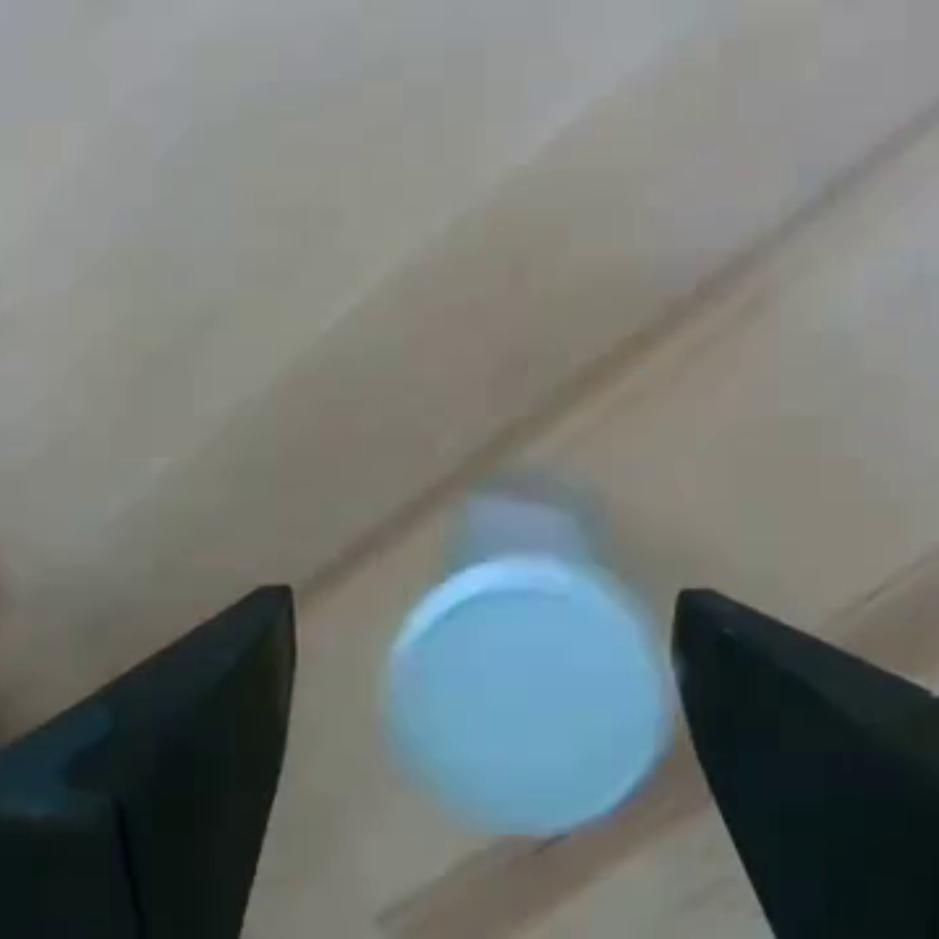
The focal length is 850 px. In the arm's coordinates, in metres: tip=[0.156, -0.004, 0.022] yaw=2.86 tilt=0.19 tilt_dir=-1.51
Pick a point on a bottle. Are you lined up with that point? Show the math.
Bottle: pixel (521, 691)
Going straight down, the gripper lands at: (488, 626)
Gap right in the picture ≈ 0.003 m
Gap up in the picture ≈ 0.001 m
Picture right, in the arm's axes = (cos(yaw), sin(yaw)) = (cos(2.86), sin(2.86)) = (-0.961, 0.278)
Picture up, in the arm's axes = (-sin(yaw), cos(yaw)) = (-0.278, -0.961)
Move = gap right × picture right + gap up × picture up = 0.003 × (-0.961, 0.278) + 0.001 × (-0.278, -0.961) = (-0.003, 0.000) m
Target = tip + move = (0.156, -0.004) + (-0.003, 0.000) = (0.153, -0.004) m
Distance to move = √((-0.003)² + 0.000²) = 0.003 m
Lined up (within 0.02 m)? 0.003 < 0.02, so yes
